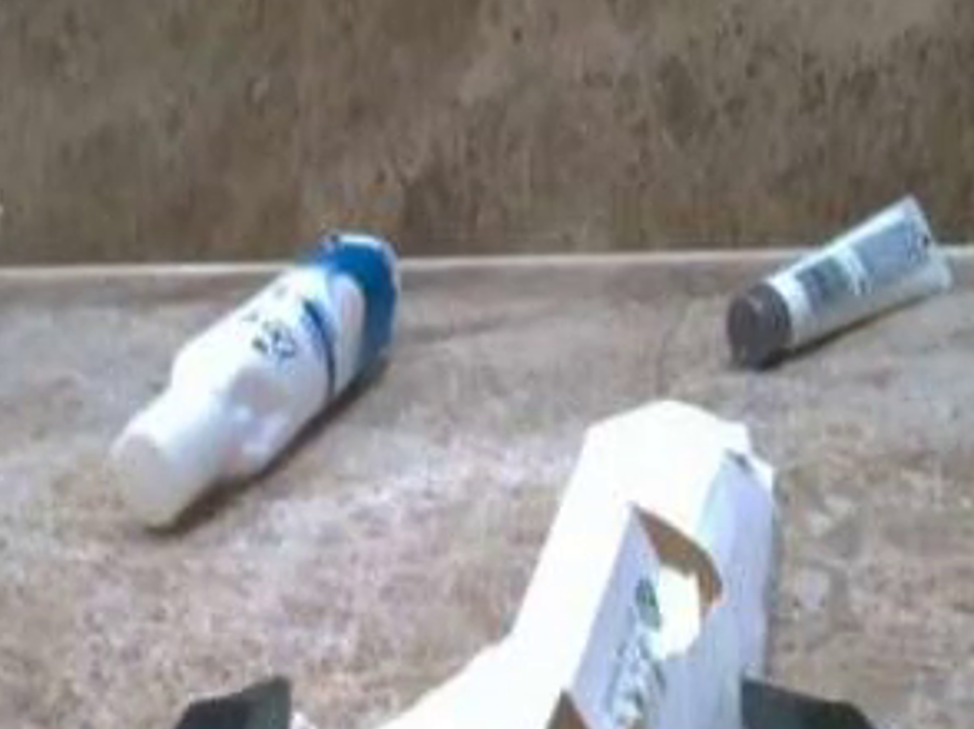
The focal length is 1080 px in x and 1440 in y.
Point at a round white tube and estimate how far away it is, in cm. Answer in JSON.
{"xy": [256, 372], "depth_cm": 35.8}
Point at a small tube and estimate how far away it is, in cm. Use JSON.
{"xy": [836, 280], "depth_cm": 41.2}
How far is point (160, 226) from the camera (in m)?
0.58
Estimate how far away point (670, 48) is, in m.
0.49
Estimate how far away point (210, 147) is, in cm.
56.5
